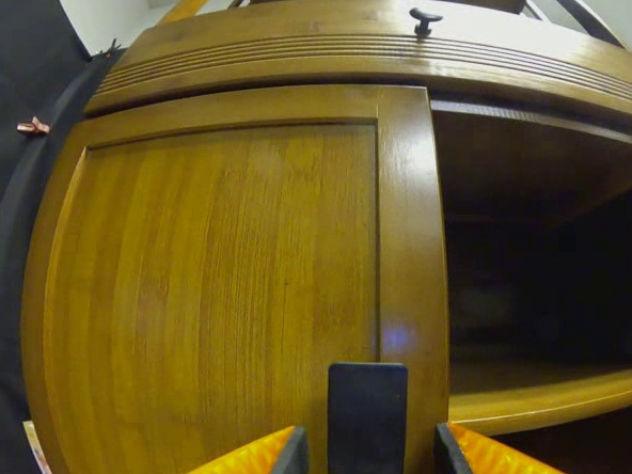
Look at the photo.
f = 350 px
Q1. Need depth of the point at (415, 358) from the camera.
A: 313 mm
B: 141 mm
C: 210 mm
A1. B

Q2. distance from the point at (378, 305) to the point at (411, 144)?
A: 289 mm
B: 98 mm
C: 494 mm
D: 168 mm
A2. B

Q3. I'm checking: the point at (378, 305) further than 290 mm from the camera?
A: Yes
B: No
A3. B

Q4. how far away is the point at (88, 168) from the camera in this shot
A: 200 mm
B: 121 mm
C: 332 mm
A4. A

